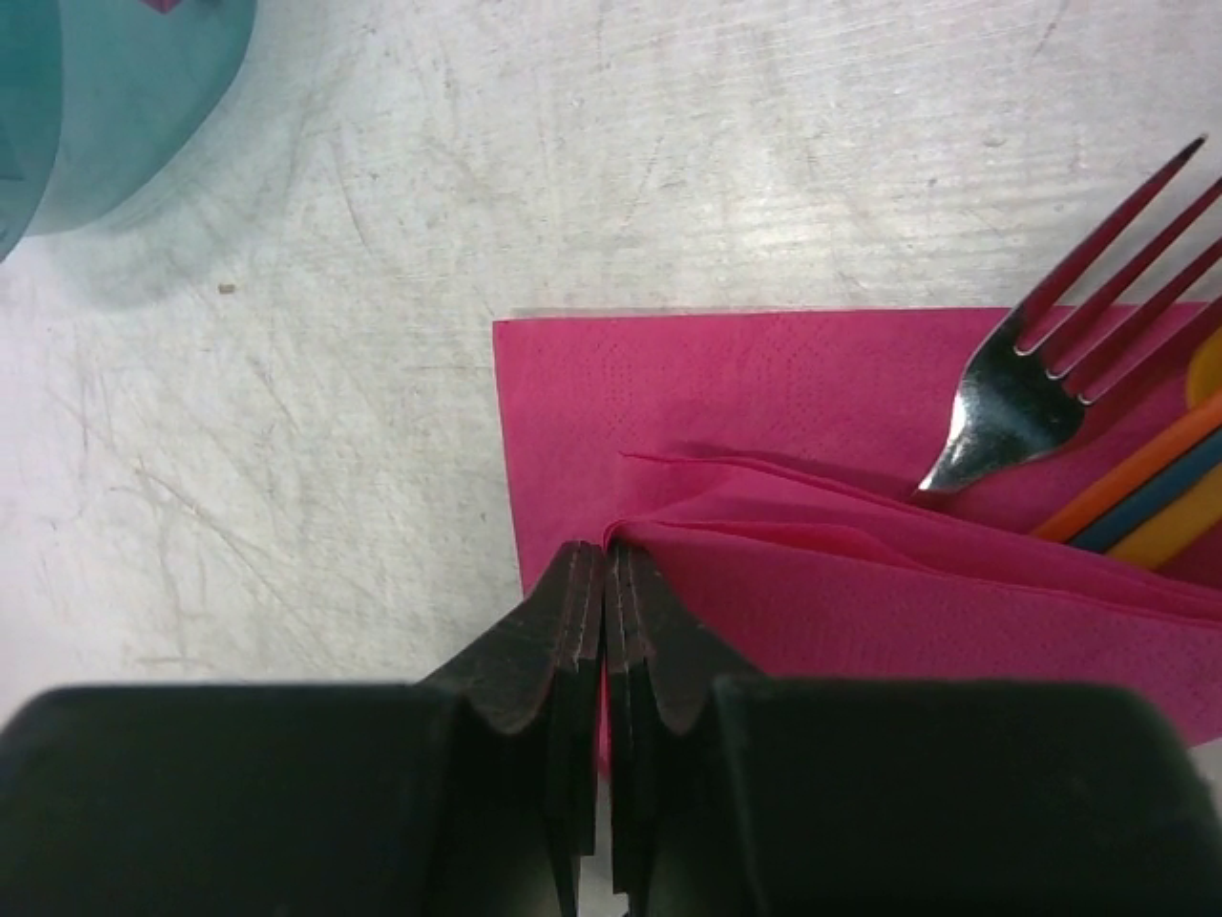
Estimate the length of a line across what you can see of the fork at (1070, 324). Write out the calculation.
Physical span ≈ 2.5 cm
Opposite edges: (1035, 287), (1135, 393)
Apparent span = √((1135 - 1035)² + (393 - 287)²) = 146 px
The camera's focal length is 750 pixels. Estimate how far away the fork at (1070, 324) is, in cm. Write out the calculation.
Depth = focal length · physical span / apparent span = 750 · 2.5 / 146 = 12.8 cm
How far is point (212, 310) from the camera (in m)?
0.28
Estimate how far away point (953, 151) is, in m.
0.14
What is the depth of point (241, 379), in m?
0.28
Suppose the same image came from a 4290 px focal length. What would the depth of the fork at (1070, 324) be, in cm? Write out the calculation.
Depth = focal length · physical span / apparent span = 4290 · 2.5 / 146 = 73.5 cm
